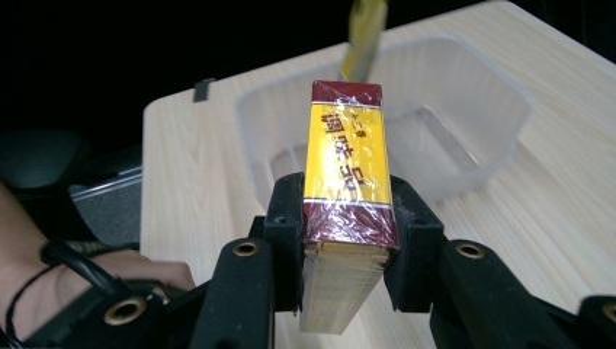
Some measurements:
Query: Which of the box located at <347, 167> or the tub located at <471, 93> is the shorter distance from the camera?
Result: box
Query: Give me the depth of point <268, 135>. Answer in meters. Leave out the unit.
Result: 0.354
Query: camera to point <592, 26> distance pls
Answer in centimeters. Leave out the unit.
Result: 109.0
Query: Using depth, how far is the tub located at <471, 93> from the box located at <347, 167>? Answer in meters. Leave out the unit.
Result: 0.291
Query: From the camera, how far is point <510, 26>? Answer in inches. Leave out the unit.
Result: 18.5
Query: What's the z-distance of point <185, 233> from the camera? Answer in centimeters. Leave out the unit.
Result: 32.7
